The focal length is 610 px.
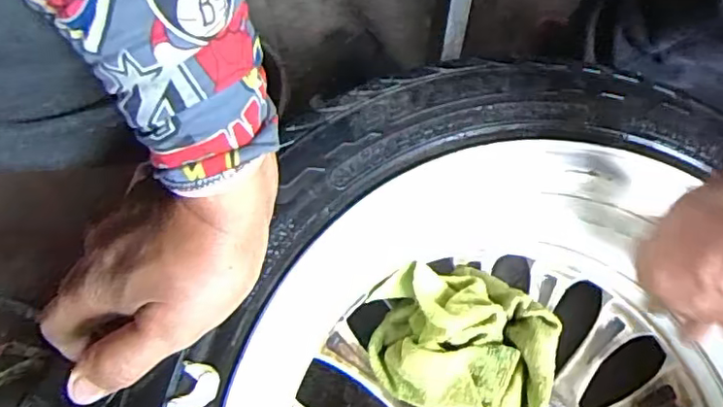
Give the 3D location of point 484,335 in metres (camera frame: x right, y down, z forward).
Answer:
(0.094, 0.101, 0.459)

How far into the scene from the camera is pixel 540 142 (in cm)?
39.6

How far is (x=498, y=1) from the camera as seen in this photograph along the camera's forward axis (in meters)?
0.732

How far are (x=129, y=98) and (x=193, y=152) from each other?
0.032 metres

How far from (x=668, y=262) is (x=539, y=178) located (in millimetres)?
102

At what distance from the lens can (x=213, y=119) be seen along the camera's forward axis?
0.251 meters

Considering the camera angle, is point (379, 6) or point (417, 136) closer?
point (417, 136)

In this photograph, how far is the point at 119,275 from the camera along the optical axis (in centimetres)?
28.7

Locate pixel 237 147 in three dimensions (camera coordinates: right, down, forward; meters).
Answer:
(-0.053, -0.024, 0.262)

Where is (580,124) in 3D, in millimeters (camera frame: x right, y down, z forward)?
(147, -52, 405)

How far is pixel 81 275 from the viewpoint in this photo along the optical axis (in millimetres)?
304

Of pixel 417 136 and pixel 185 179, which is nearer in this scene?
pixel 185 179

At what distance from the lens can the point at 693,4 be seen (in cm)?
43.6

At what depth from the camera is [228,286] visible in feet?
0.943

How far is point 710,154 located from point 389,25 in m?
0.398

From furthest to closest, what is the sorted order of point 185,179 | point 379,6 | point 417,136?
point 379,6 > point 417,136 > point 185,179

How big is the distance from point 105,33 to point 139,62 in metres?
0.015

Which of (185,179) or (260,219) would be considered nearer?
(185,179)

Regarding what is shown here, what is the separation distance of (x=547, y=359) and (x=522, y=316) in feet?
0.130

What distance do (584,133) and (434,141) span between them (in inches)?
4.19

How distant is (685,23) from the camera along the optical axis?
444 mm

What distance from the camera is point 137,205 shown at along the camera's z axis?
12.17 inches

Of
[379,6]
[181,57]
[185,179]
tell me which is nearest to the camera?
[181,57]
